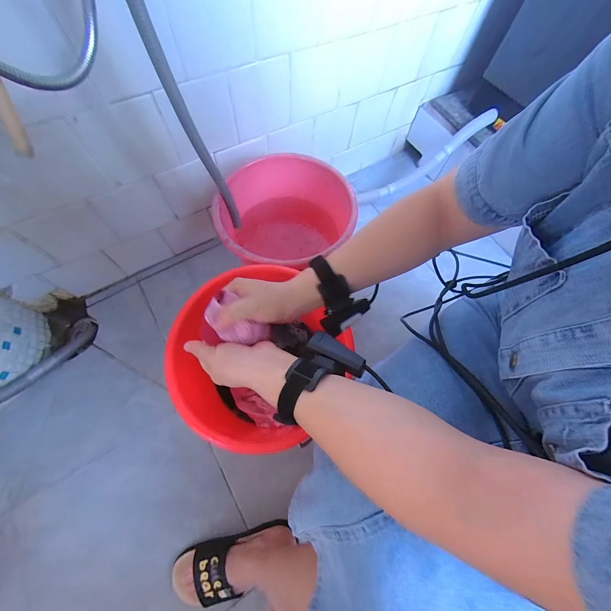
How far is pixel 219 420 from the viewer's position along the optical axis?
0.398 m

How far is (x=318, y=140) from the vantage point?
802 mm

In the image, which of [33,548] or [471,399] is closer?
[471,399]

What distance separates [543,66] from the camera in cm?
67.0

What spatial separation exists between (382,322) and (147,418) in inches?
26.00

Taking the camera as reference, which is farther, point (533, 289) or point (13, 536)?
point (13, 536)

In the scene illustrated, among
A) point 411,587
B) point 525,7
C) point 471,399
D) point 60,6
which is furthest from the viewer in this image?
point 525,7

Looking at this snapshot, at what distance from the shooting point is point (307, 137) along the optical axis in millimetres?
766

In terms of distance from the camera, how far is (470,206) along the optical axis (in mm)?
261

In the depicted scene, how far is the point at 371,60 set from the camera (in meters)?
0.681

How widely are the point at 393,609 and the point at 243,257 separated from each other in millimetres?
499

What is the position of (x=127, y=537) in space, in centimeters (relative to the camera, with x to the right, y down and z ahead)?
(-37.5, 48.9, 55.8)

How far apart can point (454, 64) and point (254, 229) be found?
861 mm

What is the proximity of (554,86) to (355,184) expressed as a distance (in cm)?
84.5

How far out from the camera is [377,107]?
826 millimetres

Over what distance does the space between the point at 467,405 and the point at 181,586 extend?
24.24 inches

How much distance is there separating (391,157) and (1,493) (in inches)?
58.14

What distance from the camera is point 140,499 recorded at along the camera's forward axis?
1.929 ft

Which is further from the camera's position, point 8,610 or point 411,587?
point 8,610

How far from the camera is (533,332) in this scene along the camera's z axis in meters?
0.213

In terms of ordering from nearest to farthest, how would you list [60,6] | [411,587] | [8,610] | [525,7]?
[411,587], [60,6], [8,610], [525,7]

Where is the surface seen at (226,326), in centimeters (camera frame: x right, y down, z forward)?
(-9.1, 2.4, 30.4)

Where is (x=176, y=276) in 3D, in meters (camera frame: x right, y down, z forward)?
(-0.380, -0.084, 0.778)
